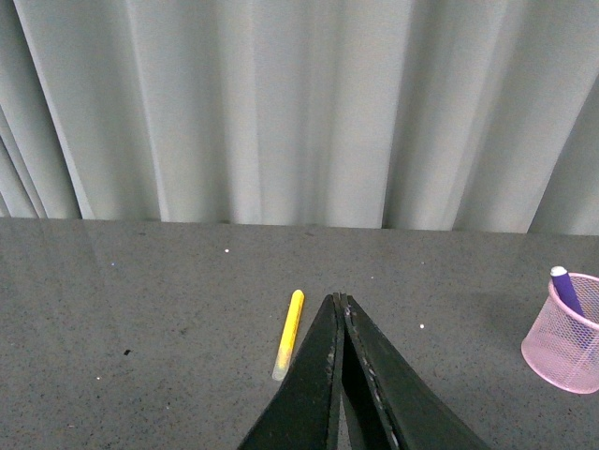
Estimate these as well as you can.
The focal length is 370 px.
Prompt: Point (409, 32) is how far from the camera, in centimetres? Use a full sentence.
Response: From the lens, point (409, 32) is about 49.5 centimetres away.

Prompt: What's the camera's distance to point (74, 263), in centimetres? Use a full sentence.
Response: The camera is separated from point (74, 263) by 54.4 centimetres.

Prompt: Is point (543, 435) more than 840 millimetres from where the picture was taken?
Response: nope

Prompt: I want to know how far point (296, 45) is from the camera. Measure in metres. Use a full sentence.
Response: Along the camera's viewing axis, point (296, 45) is 0.506 metres out.

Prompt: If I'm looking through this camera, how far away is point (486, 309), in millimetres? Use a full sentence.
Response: Point (486, 309) sits 498 millimetres from the camera.

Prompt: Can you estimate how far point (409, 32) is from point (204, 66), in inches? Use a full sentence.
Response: A string stretched from point (204, 66) to point (409, 32) would measure 11.3 inches.

